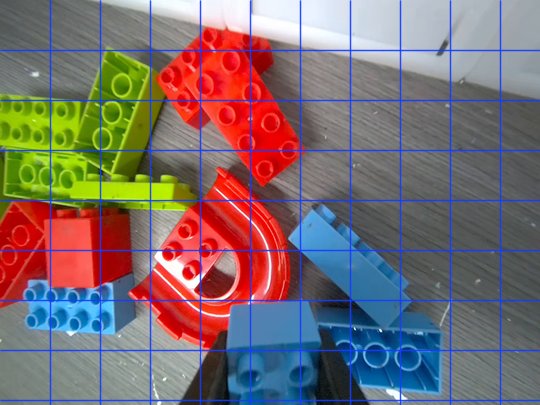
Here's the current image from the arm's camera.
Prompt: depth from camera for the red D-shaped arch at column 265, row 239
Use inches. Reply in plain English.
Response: From the viewpoint of this photo, the red D-shaped arch at column 265, row 239 is 5.6 inches away.

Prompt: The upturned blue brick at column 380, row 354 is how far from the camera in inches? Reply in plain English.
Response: The range from the camera to the upturned blue brick at column 380, row 354 is 5.1 inches.

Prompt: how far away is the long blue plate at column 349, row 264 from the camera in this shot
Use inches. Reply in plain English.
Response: The picture puts the long blue plate at column 349, row 264 at a depth of 4.7 inches.

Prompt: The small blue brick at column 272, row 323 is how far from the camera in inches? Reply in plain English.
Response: The small blue brick at column 272, row 323 has a depth from the camera of 3.3 inches.

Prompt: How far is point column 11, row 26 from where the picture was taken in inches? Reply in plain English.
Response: From the look of it, point column 11, row 26 is 7.1 inches from the camera.

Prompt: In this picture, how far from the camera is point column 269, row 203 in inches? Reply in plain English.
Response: Measured from the camera, point column 269, row 203 is 6.1 inches away.

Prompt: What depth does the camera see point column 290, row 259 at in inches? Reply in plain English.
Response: Point column 290, row 259 appears at a camera distance of 6.1 inches.

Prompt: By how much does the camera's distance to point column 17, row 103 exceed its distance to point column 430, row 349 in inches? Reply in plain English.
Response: Point column 17, row 103 sits deeper in the scene than point column 430, row 349, by 1.3 inches.

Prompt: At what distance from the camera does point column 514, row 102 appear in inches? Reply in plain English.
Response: From the look of it, point column 514, row 102 is 5.2 inches from the camera.

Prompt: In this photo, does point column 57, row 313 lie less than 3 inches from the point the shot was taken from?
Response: nope

